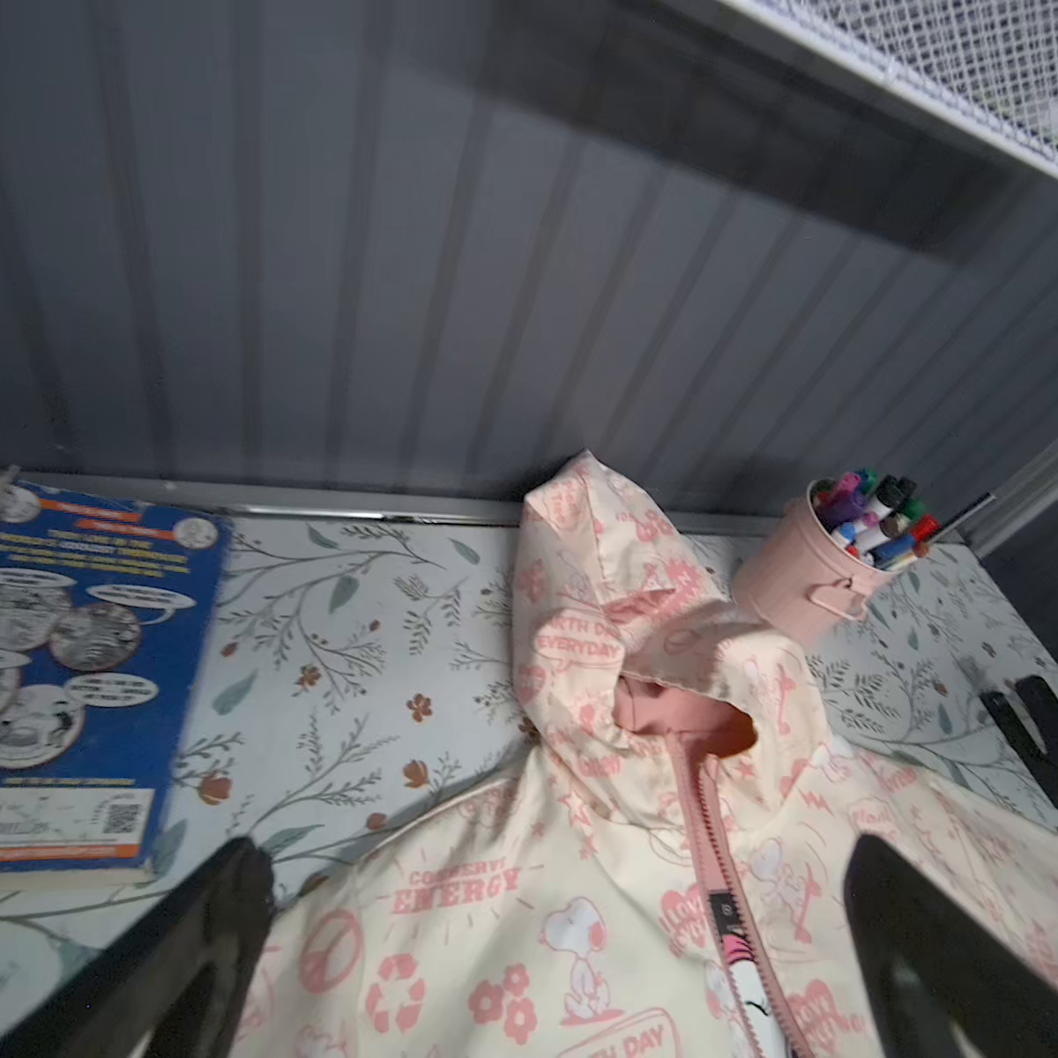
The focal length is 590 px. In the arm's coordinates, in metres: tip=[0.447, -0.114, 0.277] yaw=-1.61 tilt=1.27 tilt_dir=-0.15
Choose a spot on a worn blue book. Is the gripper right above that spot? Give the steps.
Worn blue book: at (6, 762)
Spot straight below the gripper: (372, 1044)
Gap right in the picture ≈ -0.184 m
Gap up in the picture ≈ 0.088 m
Picture right, in the arm's axes = (cos(yaw), sin(yaw)) = (cos(-1.61), sin(-1.61)) = (-0.039, -0.999)
Picture up, in the arm's axes = (-sin(yaw), cos(yaw)) = (0.999, -0.039)
Move = gap right * picture right + gap up * picture up = -0.184 * (-0.039, -0.999) + 0.088 * (0.999, -0.039) = (0.095, 0.180) m
Target = tip + move = (0.447, -0.114) + (0.095, 0.180) = (0.542, 0.066) m
Distance to move = sqrt(0.095^2 + 0.180^2) = 0.204 m
Lined up (within 0.02 m)? 0.204 >= 0.02, so no
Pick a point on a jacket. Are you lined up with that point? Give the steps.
Jacket: at (606, 905)
Spot straight below the gripper: (372, 1044)
Gap right in the picture ≈ 0.116 m
Gap up in the picture ≈ 0.061 m
Picture right, in the arm's axes = (cos(yaw), sin(yaw)) = (cos(-1.61), sin(-1.61)) = (-0.039, -0.999)
Picture up, in the arm's axes = (-sin(yaw), cos(yaw)) = (0.999, -0.039)
Move = gap right * picture right + gap up * picture up = 0.116 * (-0.039, -0.999) + 0.061 * (0.999, -0.039) = (0.056, -0.118) m
Target = tip + move = (0.447, -0.114) + (0.056, -0.118) = (0.503, -0.232) m
Distance to move = sqrt(0.056^2 + (-0.118)^2) = 0.131 m
Lined up (within 0.02 m)? 0.131 >= 0.02, so no
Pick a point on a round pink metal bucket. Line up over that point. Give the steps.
Round pink metal bucket: at (806, 585)
Spot straight below the gripper: (372, 1044)
Gap right in the picture ≈ 0.283 m
Gap up in the picture ≈ 0.273 m
Picture right, in the arm's axes = (cos(yaw), sin(yaw)) = (cos(-1.61), sin(-1.61)) = (-0.039, -0.999)
Picture up, in the arm's axes = (-sin(yaw), cos(yaw)) = (0.999, -0.039)
Move = gap right * picture right + gap up * picture up = 0.283 * (-0.039, -0.999) + 0.273 * (0.999, -0.039) = (0.262, -0.293) m
Target = tip + move = (0.447, -0.114) + (0.262, -0.293) = (0.709, -0.407) m
Distance to move = sqrt(0.262^2 + (-0.293)^2) = 0.393 m
Lined up before the move (within 0.02 m)? 0.393 >= 0.02, so no
